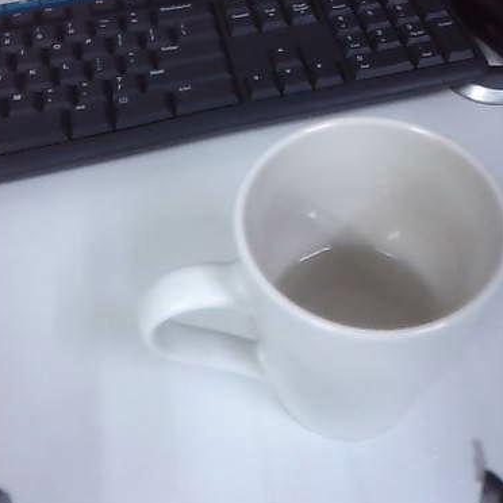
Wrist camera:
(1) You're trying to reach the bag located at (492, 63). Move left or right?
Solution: Not found.
